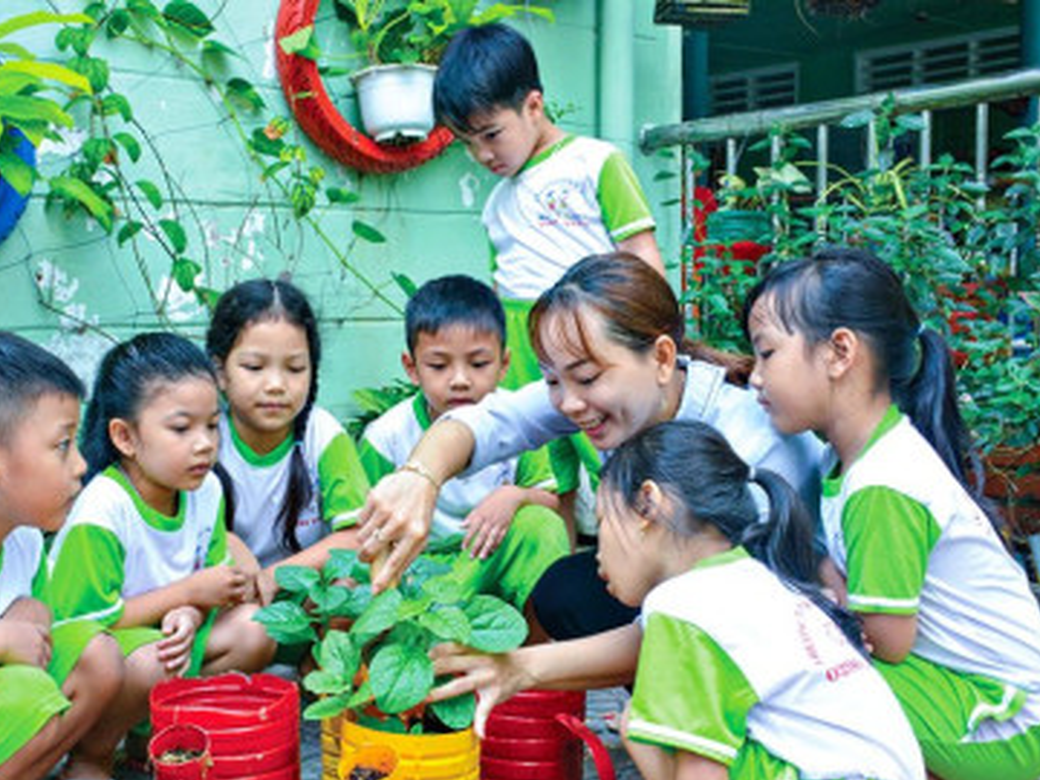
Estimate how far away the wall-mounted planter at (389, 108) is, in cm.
445.7
